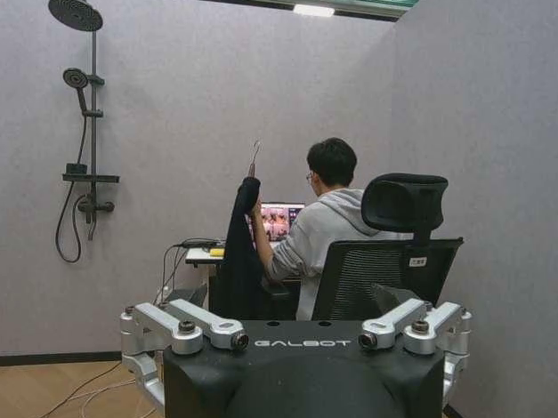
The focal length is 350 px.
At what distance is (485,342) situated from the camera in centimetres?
147.7

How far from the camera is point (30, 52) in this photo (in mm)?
1900

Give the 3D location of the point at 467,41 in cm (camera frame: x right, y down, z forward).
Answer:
(86.9, -77.5, 161.3)

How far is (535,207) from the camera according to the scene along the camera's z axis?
1263 millimetres

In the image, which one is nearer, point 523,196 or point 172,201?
point 523,196

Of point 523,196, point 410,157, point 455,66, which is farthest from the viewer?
point 410,157

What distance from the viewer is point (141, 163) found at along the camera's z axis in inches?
80.44

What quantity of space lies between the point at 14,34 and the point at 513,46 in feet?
7.992

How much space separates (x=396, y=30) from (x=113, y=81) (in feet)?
5.845

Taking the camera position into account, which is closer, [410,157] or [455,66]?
[455,66]

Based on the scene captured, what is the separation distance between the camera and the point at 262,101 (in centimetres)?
214.9

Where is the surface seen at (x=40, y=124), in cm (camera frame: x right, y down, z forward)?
(-134.3, -47.4, 193.2)

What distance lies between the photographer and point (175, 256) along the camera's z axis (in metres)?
2.109

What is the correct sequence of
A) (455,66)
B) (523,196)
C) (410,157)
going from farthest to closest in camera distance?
(410,157)
(455,66)
(523,196)

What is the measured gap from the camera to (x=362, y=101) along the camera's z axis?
2.268 meters

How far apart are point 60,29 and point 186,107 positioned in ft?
2.601

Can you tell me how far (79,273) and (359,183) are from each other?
5.923 ft

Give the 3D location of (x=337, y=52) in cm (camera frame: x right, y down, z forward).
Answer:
(37.2, -99.7, 221.4)

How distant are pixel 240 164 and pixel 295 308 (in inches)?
43.50

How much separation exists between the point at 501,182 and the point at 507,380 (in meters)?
0.781

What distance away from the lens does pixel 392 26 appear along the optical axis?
2234 millimetres

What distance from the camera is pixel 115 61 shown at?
6.497 feet

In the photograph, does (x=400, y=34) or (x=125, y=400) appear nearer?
(x=125, y=400)
